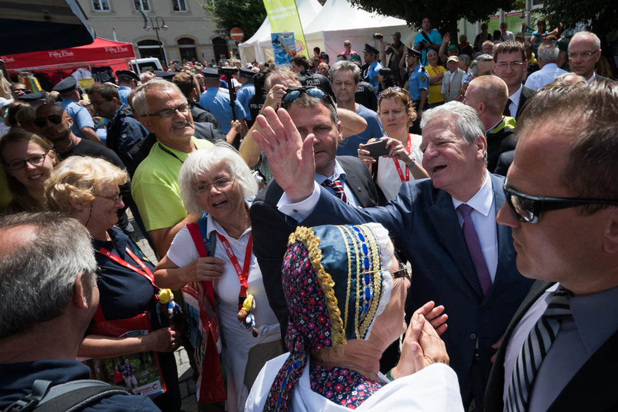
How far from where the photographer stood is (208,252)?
2453 mm

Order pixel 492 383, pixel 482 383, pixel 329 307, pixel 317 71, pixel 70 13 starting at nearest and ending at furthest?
pixel 329 307, pixel 492 383, pixel 482 383, pixel 70 13, pixel 317 71

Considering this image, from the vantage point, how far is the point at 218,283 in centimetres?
242

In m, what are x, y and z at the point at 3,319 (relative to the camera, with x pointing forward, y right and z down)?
(1.22, -0.96, 0.35)

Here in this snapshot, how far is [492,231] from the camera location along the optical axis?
200 cm

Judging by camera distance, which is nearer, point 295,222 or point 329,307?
point 329,307

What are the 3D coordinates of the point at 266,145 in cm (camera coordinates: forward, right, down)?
(181, -20, -28)

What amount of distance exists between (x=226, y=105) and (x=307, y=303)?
6.30 metres

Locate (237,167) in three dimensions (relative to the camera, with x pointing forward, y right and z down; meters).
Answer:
(2.56, -0.47, -0.25)

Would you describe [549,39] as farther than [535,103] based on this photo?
Yes

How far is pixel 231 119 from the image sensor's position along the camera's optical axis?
7.08 meters

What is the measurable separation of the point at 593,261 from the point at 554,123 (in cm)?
42

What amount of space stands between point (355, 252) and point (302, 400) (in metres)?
0.49

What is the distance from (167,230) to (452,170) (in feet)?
6.46

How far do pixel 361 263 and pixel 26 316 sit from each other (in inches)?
43.1

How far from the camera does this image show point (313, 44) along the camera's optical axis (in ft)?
55.6

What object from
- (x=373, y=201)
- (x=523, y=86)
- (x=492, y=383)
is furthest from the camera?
(x=523, y=86)

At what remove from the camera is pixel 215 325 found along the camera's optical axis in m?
2.44

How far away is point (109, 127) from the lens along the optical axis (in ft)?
18.4

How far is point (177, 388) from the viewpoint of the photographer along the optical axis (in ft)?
8.43

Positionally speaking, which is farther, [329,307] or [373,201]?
[373,201]

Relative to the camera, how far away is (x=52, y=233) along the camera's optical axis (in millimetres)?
1399

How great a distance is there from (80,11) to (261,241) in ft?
9.93
